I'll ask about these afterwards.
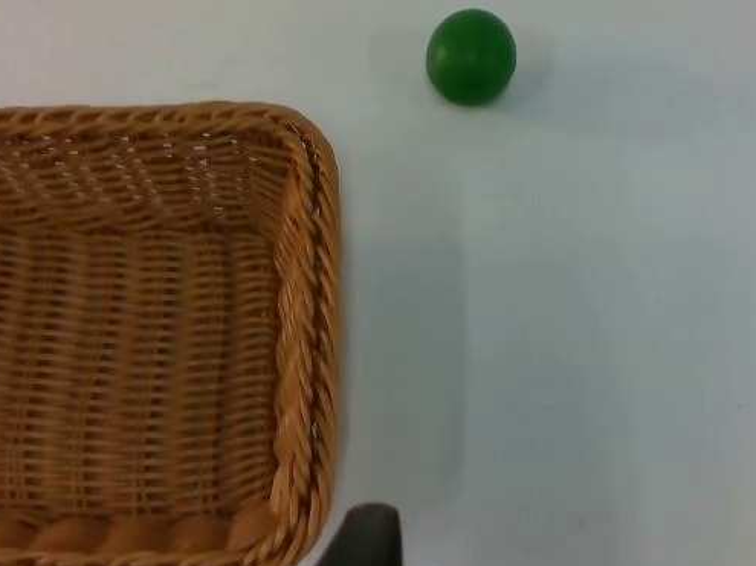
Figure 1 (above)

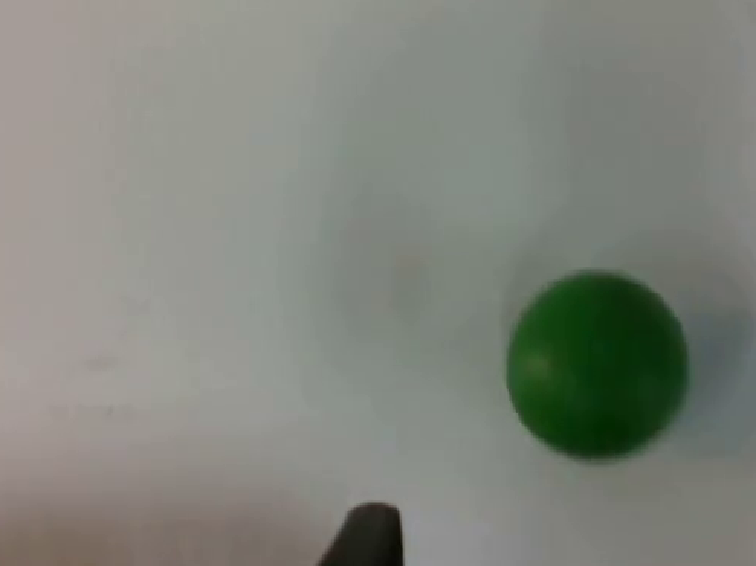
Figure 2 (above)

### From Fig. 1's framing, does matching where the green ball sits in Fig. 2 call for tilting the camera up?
yes

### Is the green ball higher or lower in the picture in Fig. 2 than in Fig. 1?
lower

